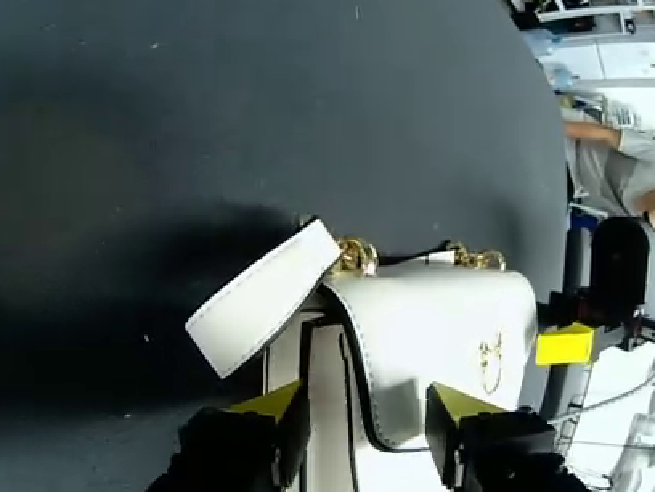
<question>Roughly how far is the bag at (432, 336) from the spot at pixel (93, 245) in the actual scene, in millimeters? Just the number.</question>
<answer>122</answer>
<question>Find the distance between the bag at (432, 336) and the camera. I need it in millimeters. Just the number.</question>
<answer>116</answer>
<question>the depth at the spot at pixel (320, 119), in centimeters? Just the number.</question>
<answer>15.0</answer>
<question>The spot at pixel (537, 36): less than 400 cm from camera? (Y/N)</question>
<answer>Y</answer>
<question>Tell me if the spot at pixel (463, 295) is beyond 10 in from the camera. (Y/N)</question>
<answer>N</answer>
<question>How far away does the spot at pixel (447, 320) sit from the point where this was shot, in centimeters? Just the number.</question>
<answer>12.6</answer>
